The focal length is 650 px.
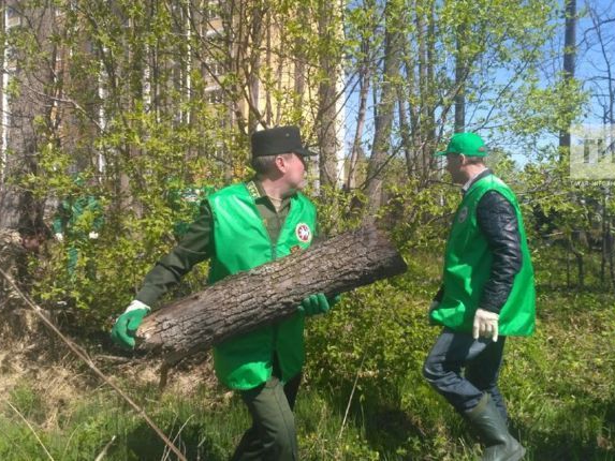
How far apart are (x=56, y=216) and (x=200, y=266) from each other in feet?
4.21

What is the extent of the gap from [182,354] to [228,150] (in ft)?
6.34

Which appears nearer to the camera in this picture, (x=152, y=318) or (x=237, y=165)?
(x=152, y=318)

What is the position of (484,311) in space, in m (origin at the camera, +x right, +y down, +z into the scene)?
(0.81, 0.37, 2.97)

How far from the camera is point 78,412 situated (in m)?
4.38

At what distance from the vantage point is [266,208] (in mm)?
3069

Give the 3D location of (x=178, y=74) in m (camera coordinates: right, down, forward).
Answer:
(-0.99, -1.20, 5.04)

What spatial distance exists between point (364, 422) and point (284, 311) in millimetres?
1403

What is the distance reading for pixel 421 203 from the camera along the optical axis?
439 cm

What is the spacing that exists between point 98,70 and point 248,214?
106 inches

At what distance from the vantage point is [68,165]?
472cm

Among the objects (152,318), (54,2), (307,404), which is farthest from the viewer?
(54,2)

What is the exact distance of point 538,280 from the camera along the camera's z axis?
517cm

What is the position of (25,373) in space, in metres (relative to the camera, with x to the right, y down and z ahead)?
(-2.30, 1.17, 5.33)

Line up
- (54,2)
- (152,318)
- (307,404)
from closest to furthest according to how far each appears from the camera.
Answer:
(152,318), (307,404), (54,2)

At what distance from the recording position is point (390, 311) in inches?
170

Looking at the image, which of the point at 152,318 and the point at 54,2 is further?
the point at 54,2

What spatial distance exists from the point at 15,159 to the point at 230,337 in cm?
387

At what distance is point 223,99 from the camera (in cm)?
476

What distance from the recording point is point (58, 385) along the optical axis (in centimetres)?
501

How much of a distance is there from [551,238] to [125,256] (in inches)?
123

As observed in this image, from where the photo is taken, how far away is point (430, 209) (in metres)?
4.35

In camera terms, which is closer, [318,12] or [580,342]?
[318,12]
